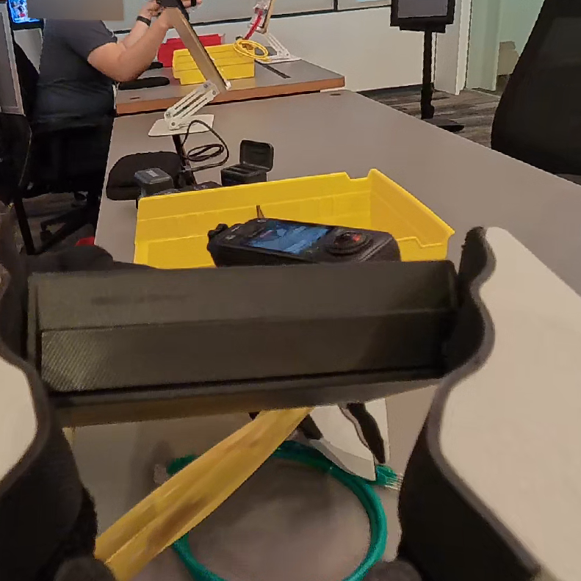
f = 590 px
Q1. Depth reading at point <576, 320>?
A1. 99 millimetres

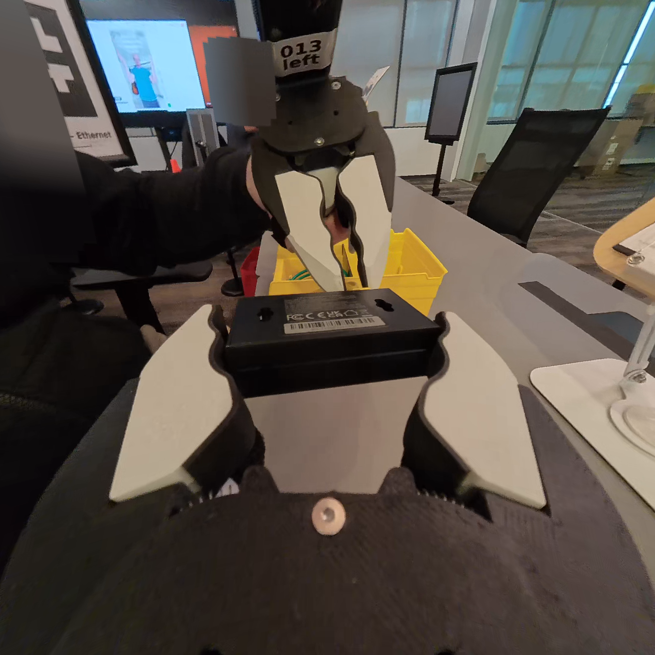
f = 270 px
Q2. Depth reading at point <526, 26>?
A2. 3758 millimetres

